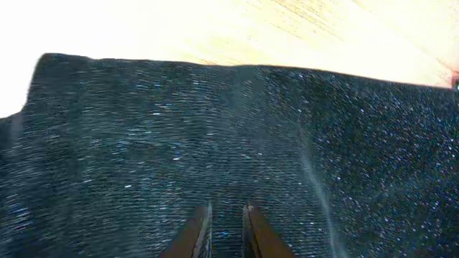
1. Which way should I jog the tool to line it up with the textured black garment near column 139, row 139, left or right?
Left.
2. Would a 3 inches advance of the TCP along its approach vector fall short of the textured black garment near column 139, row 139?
Yep.
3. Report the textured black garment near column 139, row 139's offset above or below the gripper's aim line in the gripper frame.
1.3 inches down.
